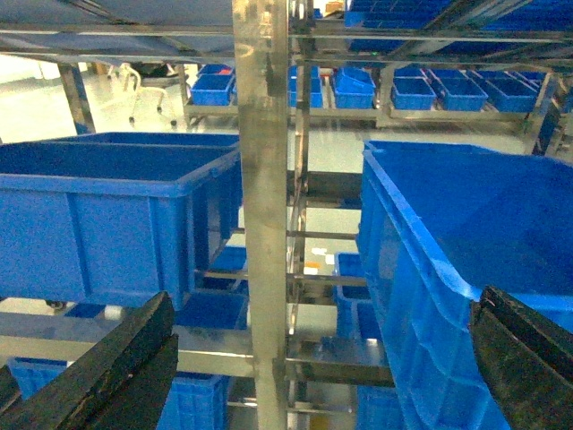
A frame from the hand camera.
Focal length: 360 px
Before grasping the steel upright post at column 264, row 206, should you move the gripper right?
No.

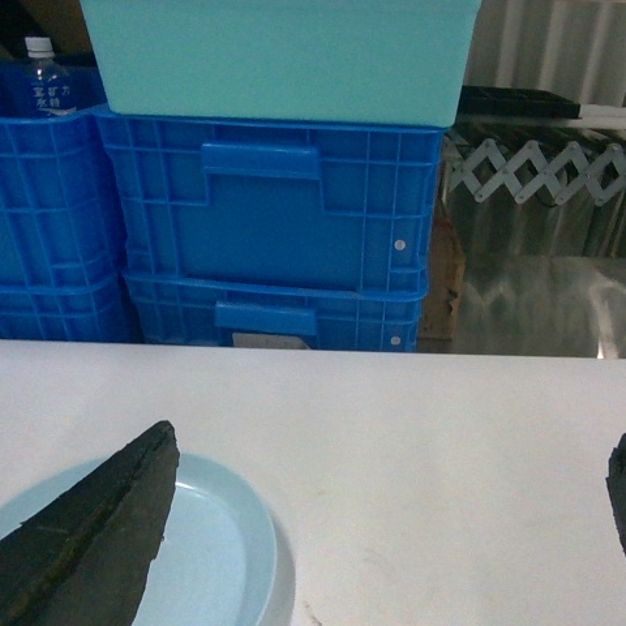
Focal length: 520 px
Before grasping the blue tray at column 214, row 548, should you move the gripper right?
No.

